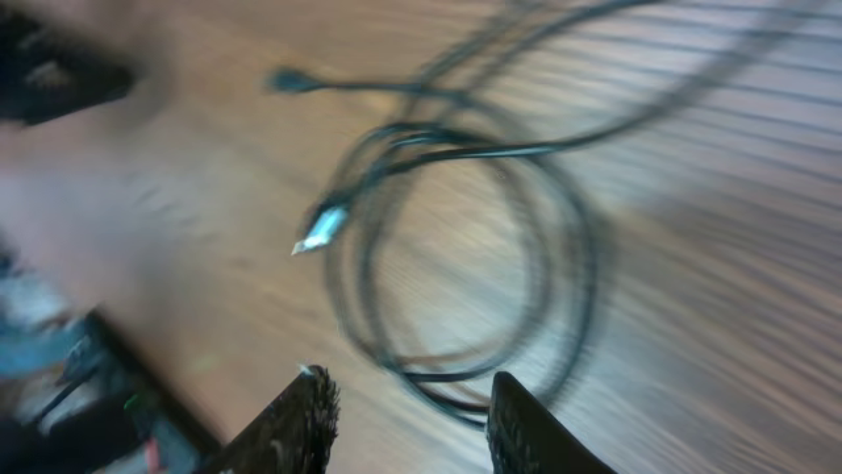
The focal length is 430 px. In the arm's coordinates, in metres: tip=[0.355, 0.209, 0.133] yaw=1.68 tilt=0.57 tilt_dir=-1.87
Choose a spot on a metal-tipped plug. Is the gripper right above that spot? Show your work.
Metal-tipped plug: pixel (329, 223)
Spot straight below the gripper: (560, 255)
Offset right in the image ≈ -0.155 m
Offset up in the image ≈ 0.001 m
Image right, in the arm's axes = (cos(yaw), sin(yaw)) = (cos(1.68), sin(1.68)) = (-0.109, 0.994)
Image up, in the arm's axes = (-sin(yaw), cos(yaw)) = (-0.994, -0.109)
Move = offset right × image right + offset up × image up = -0.155 × (-0.109, 0.994) + 0.001 × (-0.994, -0.109) = (0.016, -0.154) m
Target = tip + move = (0.355, 0.209) + (0.016, -0.154) = (0.371, 0.055) m
Distance to move = √(0.016² + (-0.154)²) = 0.155 m
Lined up (within 0.02 m)? 0.155 ≥ 0.02, so no
